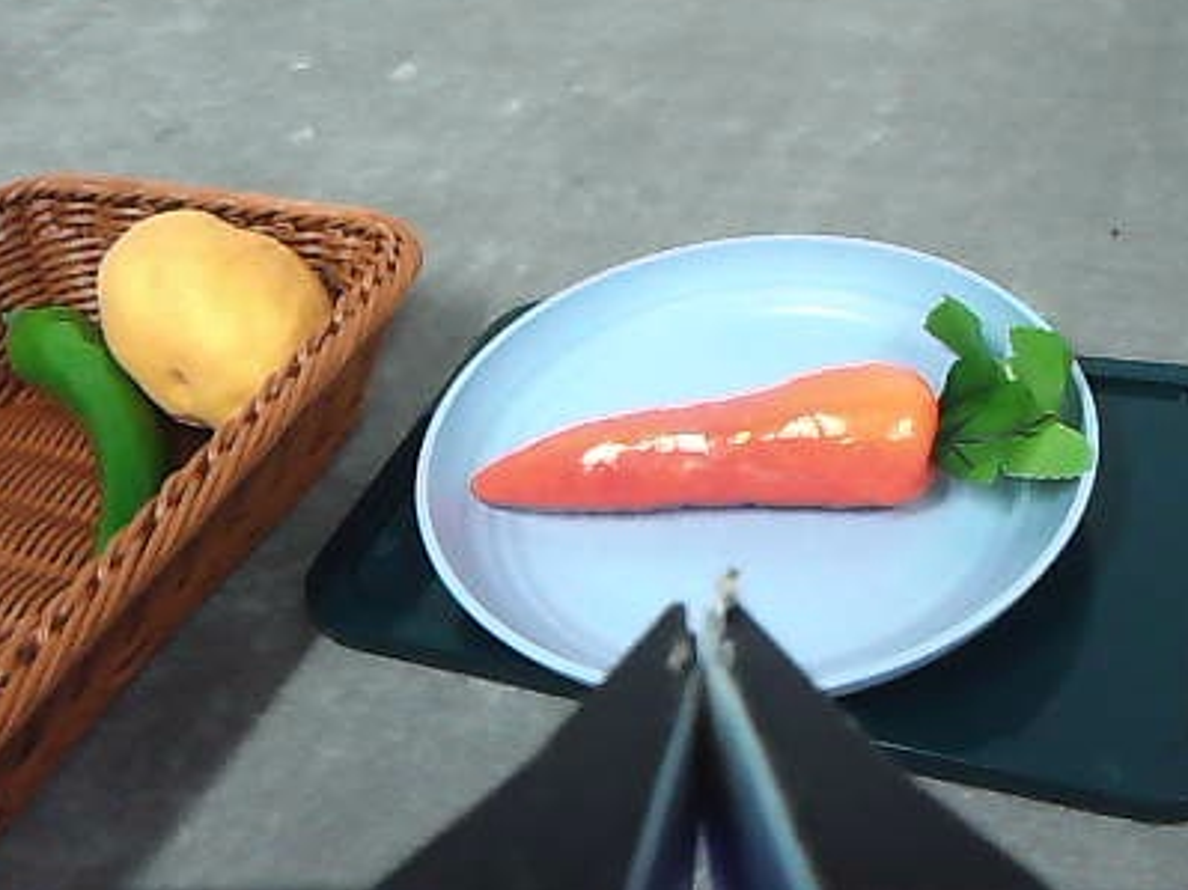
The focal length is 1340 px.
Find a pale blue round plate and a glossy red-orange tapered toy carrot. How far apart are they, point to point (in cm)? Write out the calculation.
Pale blue round plate: pixel (623, 567), depth ≈ 38.8 cm
Glossy red-orange tapered toy carrot: pixel (725, 439), depth ≈ 38.2 cm
Gap across the image ≈ 4.8 cm
Depth gap = 38.8 - 38.2 = 0.6 cm
Straight-line distance = √(gap across the image² + depth gap²) = √(4.8² + 0.6²) = 4.8 cm
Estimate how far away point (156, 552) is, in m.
0.344
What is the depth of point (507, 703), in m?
0.367
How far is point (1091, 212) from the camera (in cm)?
51.5
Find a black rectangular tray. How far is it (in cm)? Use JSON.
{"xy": [1156, 623], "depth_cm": 35.5}
